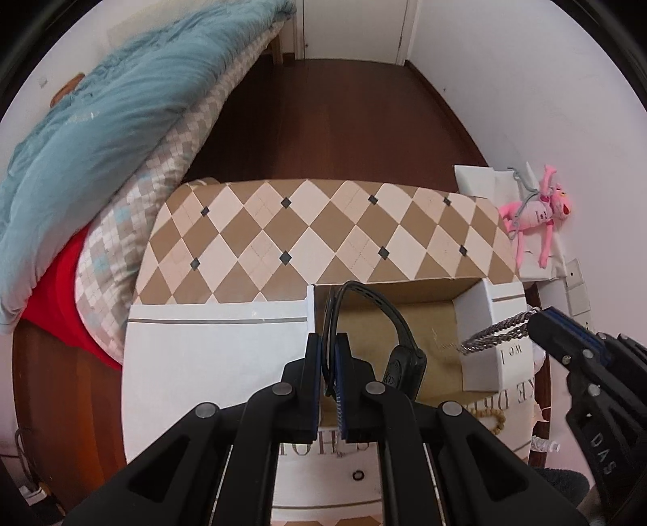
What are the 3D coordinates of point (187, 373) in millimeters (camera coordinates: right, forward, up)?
(-161, 241, -115)

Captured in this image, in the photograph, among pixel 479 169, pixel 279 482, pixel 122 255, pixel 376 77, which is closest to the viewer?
pixel 279 482

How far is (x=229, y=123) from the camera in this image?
109.0cm

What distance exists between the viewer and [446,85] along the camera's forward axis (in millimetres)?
1078

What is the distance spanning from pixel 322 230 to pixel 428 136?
1.186m

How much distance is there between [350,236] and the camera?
313mm

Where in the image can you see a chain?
(495,333)

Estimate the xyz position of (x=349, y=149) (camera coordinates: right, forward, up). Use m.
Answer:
(0.109, 1.017, 0.564)

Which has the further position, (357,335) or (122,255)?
(122,255)

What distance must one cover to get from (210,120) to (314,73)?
1.393m

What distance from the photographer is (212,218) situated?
1.048ft

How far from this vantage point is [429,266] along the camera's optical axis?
30.0cm

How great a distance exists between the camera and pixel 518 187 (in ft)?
2.190

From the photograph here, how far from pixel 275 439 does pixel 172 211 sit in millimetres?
376

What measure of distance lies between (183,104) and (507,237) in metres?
0.657

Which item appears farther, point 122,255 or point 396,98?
point 396,98

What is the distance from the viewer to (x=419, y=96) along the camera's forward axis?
1.296 m

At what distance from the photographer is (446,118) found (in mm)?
1186
